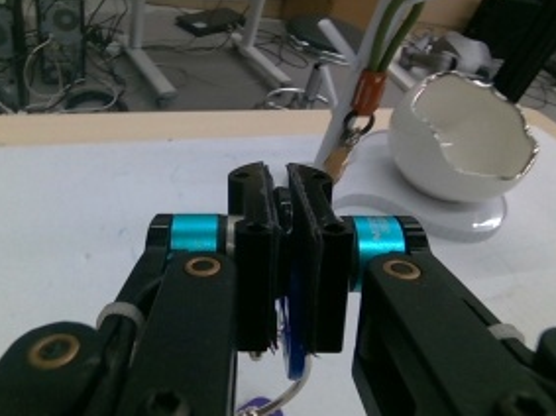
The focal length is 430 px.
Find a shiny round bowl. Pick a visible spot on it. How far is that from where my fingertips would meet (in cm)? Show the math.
Where the fingertips would meet: pixel (272, 208), depth ~ 11.4 cm
Shiny round bowl: pixel (462, 144), depth ~ 47.2 cm
Forward = object depth - fingertip depth = 47.2 - 11.4 = 35.8 cm
Right of the fingertips ~ 24.2 cm
Down from the fingertips ~ -4.8 cm
Straight-line distance = sqrt(forward**2 + right**2 + down**2) = sqrt(35.8**2 + 24.2**2 + (-4.8)**2) = 43.5 cm
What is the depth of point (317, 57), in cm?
131.2
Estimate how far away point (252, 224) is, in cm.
8.4
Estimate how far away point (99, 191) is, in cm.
36.2
